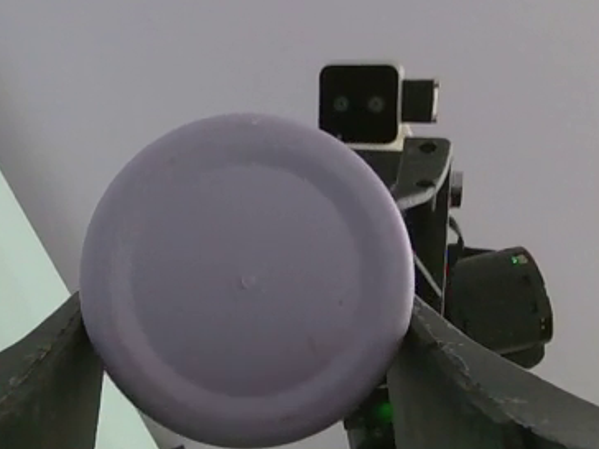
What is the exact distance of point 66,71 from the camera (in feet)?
2.56

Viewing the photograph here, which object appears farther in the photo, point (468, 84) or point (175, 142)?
point (468, 84)

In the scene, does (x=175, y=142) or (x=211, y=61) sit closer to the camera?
(x=175, y=142)

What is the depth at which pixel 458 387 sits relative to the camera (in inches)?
3.63

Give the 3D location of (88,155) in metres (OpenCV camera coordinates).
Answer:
(-0.268, -0.087, 0.798)

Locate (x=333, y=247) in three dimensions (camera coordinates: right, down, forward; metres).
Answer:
(0.006, 0.004, 0.115)

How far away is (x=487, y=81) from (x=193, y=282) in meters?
0.70

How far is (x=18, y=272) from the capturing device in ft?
2.30

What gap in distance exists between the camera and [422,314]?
4.90 inches

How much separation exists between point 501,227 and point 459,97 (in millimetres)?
162

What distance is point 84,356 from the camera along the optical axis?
4.47 inches

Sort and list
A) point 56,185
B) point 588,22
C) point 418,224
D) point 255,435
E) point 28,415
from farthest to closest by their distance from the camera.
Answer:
point 56,185, point 588,22, point 418,224, point 255,435, point 28,415

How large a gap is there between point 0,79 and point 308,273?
31.30 inches

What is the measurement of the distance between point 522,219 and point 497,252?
0.45m

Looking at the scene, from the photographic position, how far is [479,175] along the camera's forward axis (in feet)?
2.53

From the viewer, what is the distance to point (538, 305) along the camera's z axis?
341 millimetres

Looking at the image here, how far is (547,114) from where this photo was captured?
2.464 ft

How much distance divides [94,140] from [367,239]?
0.74 m

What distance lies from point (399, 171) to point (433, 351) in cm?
18.4

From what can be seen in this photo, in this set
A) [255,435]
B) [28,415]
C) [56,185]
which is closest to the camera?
[28,415]

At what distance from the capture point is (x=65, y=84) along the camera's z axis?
782 mm

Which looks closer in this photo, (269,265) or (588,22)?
(269,265)

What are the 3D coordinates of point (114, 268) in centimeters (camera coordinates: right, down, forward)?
(-3.3, 0.8, 11.1)
